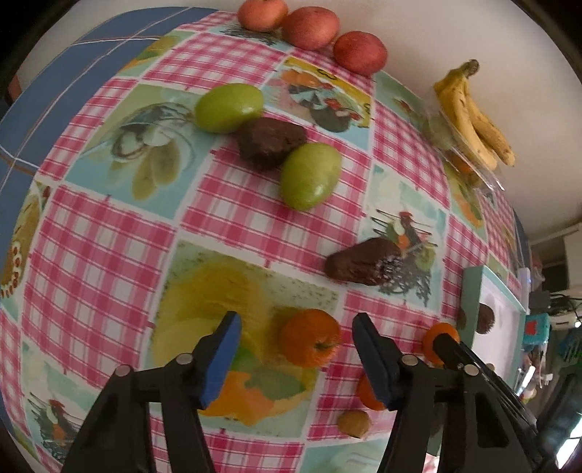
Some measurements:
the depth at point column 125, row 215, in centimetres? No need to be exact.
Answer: 11 centimetres
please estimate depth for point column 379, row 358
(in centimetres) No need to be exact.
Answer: 8 centimetres
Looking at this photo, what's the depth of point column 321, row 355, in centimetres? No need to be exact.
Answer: 12 centimetres
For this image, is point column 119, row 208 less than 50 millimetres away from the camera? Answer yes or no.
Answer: No
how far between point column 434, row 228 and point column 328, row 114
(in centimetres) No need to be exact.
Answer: 16 centimetres
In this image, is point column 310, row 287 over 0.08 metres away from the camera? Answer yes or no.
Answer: Yes
